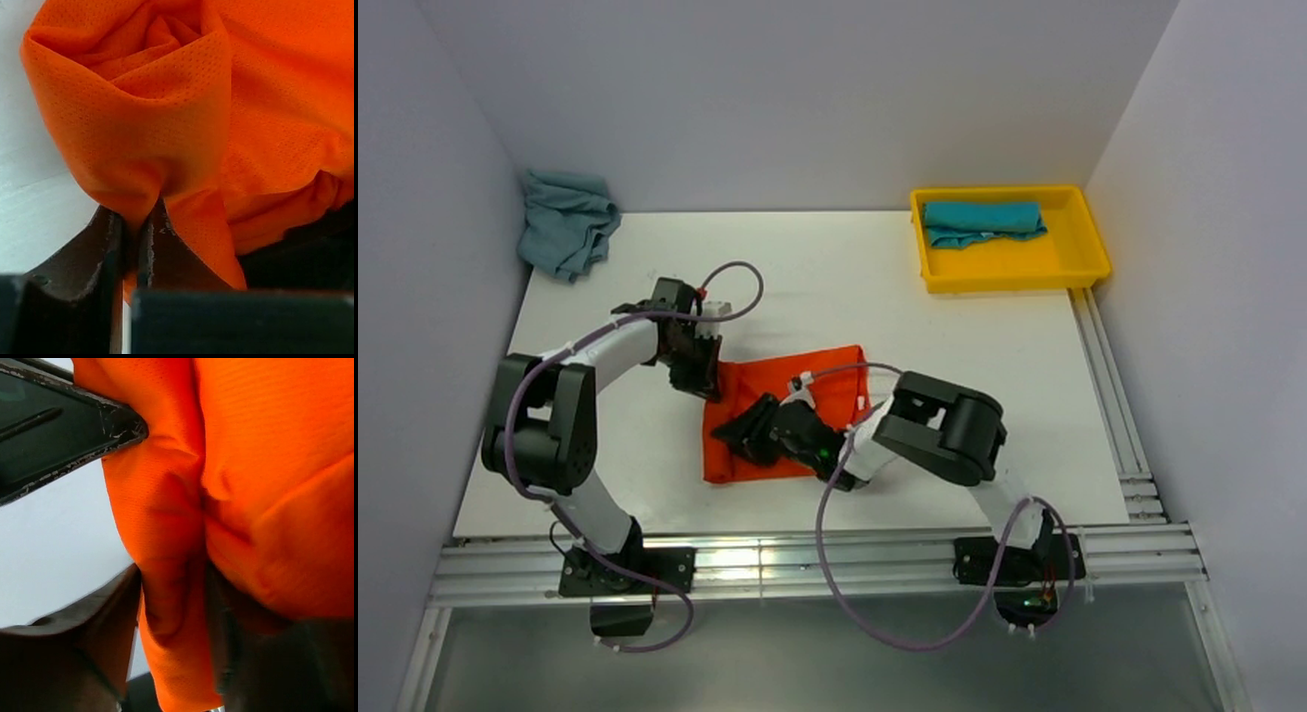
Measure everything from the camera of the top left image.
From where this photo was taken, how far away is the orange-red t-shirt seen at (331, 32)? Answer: 5.8 in
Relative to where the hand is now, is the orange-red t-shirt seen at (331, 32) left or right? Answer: right
